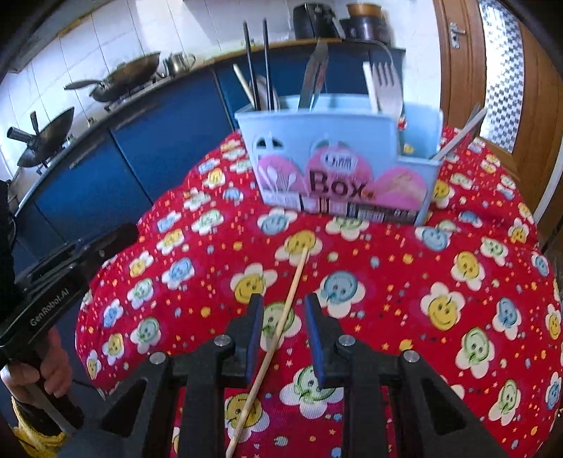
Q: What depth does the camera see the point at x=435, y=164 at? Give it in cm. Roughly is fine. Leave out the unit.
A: 14
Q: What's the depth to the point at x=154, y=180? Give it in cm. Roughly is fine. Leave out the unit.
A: 64
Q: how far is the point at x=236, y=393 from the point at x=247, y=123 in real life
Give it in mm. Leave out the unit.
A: 224
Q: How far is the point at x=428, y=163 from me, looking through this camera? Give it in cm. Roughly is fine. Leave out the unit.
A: 14
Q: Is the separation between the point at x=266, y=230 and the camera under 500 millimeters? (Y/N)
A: Y
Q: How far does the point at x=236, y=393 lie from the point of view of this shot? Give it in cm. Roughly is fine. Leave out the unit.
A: 12
